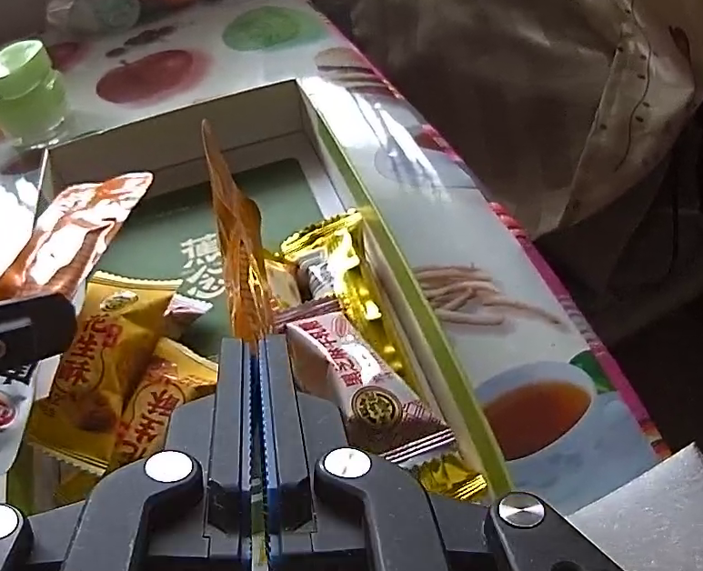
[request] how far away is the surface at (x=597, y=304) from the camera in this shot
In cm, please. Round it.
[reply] I'd estimate 64 cm.
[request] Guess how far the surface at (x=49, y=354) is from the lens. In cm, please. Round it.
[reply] That's 14 cm.
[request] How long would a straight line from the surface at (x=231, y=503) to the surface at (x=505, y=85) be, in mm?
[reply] About 560 mm, straight-line.
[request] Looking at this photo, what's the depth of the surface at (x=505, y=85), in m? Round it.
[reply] 0.55 m.
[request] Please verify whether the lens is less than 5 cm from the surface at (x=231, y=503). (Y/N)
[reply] N
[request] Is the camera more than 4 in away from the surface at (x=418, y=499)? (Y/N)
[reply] N
